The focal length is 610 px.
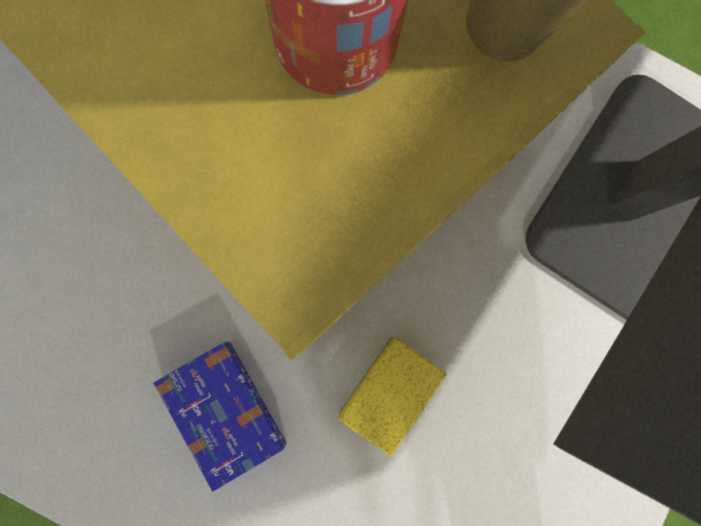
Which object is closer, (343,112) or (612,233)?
(343,112)

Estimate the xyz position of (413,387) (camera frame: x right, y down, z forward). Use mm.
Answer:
(56, 110, 533)

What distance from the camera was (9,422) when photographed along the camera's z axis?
0.56 m

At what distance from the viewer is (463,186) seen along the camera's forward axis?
1.167 ft

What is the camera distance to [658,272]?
45.7 cm

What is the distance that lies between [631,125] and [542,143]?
88 millimetres

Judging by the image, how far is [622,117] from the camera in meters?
0.59

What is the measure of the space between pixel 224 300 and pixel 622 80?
17.61 inches

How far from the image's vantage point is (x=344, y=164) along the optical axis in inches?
14.01

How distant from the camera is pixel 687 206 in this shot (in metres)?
0.58

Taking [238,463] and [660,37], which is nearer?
[238,463]

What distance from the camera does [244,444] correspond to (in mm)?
527

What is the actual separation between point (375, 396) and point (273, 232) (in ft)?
0.77

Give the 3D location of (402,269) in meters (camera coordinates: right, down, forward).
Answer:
(0.050, 0.007, 0.579)

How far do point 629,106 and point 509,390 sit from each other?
0.994 feet

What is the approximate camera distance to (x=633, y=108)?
1.942 ft

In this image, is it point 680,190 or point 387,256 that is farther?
point 680,190

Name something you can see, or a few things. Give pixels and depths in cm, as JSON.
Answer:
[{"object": "box", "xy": [220, 415], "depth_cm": 52.9}, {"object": "sponge", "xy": [391, 396], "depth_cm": 53.2}]
